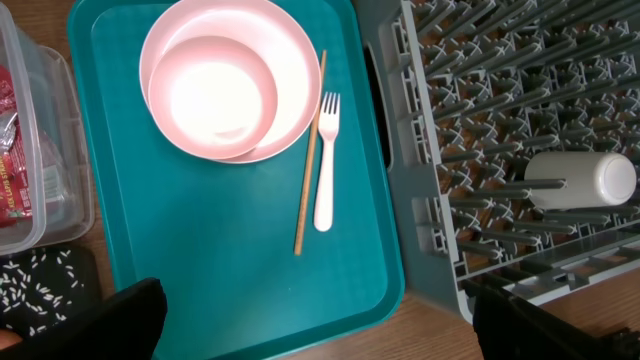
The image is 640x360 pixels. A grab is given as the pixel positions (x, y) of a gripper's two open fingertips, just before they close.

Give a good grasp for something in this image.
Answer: [[435, 145], [466, 132]]

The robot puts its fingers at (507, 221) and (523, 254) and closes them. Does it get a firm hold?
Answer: Yes

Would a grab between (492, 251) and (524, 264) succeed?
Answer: No

